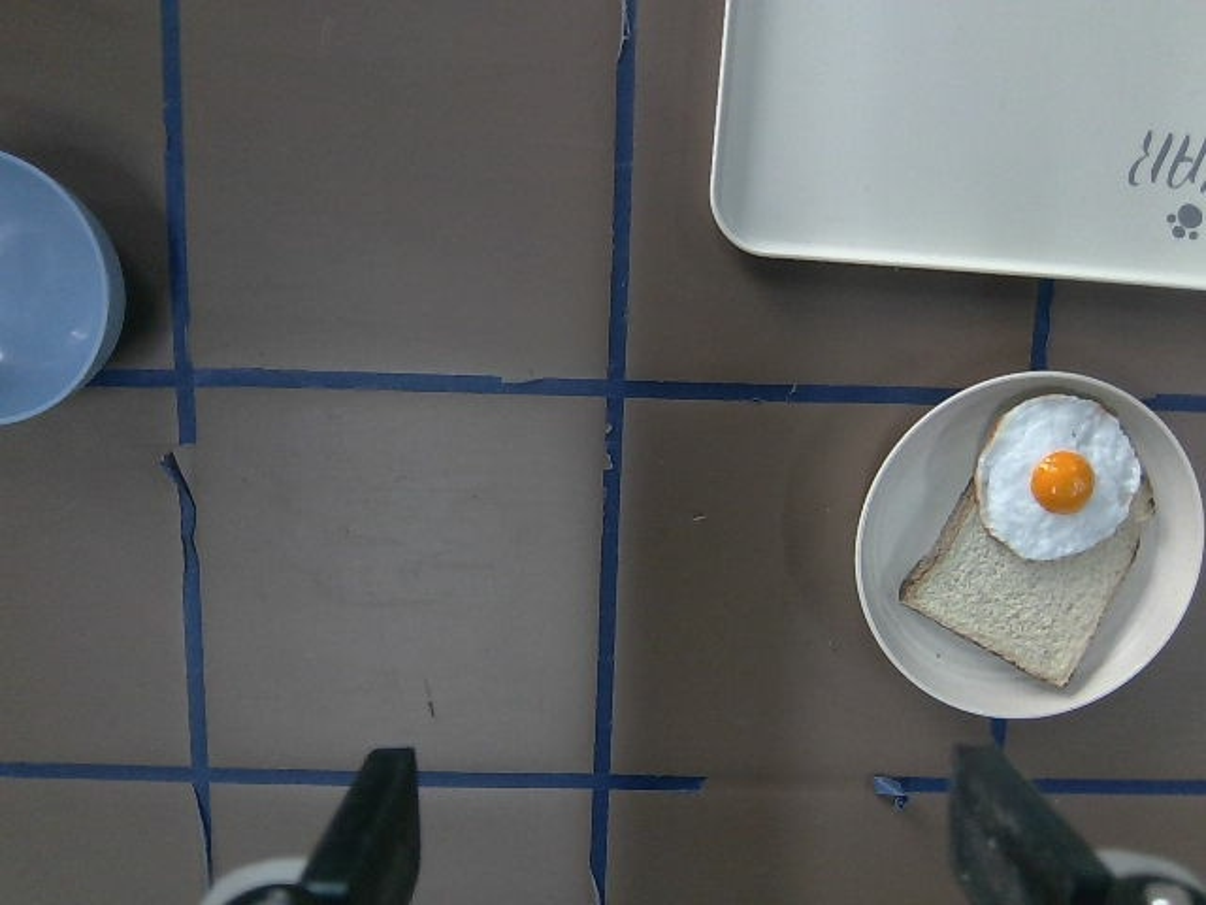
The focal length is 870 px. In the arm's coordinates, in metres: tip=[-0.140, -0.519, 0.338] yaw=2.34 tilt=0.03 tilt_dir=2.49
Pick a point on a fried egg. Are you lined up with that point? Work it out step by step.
Fried egg: pixel (1058, 470)
Spot straight below the gripper: (614, 492)
Offset right in the image ≈ 0.240 m
Offset up in the image ≈ 0.010 m
Image right, in the arm's axes = (cos(yaw), sin(yaw)) = (cos(2.34), sin(2.34)) = (-0.696, 0.718)
Image up, in the arm's axes = (-sin(yaw), cos(yaw)) = (-0.718, -0.696)
Move = offset right × image right + offset up × image up = 0.240 × (-0.696, 0.718) + 0.010 × (-0.718, -0.696) = (-0.174, 0.165) m
Goal = tip + move = (-0.140, -0.519) + (-0.174, 0.165) = (-0.314, -0.354) m
Distance to move = √((-0.174)² + 0.165²) = 0.240 m
Lined up (within 0.02 m)? 0.240 ≥ 0.02, so no
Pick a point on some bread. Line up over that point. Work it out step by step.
Bread: pixel (1027, 611)
Spot straight below the gripper: (614, 492)
Offset right in the image ≈ 0.234 m
Offset up in the image ≈ -0.072 m
Image right, in the arm's axes = (cos(yaw), sin(yaw)) = (cos(2.34), sin(2.34)) = (-0.696, 0.718)
Image up, in the arm's axes = (-sin(yaw), cos(yaw)) = (-0.718, -0.696)
Move = offset right × image right + offset up × image up = 0.234 × (-0.696, 0.718) + (-0.072) × (-0.718, -0.696) = (-0.111, 0.218) m
Goal = tip + move = (-0.140, -0.519) + (-0.111, 0.218) = (-0.251, -0.301) m
Distance to move = √((-0.111)² + 0.218²) = 0.245 m
Lined up before moving (within 0.02 m)? 0.245 ≥ 0.02, so no
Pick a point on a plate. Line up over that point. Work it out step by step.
Plate: pixel (924, 476)
Spot straight below the gripper: (614, 492)
Offset right in the image ≈ 0.177 m
Offset up in the image ≈ 0.006 m
Image right, in the arm's axes = (cos(yaw), sin(yaw)) = (cos(2.34), sin(2.34)) = (-0.696, 0.718)
Image up, in the arm's axes = (-sin(yaw), cos(yaw)) = (-0.718, -0.696)
Move = offset right × image right + offset up × image up = 0.177 × (-0.696, 0.718) + 0.006 × (-0.718, -0.696) = (-0.127, 0.123) m
Goal = tip + move = (-0.140, -0.519) + (-0.127, 0.123) = (-0.267, -0.396) m
Distance to move = √((-0.127)² + 0.123²) = 0.177 m
Lined up before moving (within 0.02 m)? 0.177 ≥ 0.02, so no
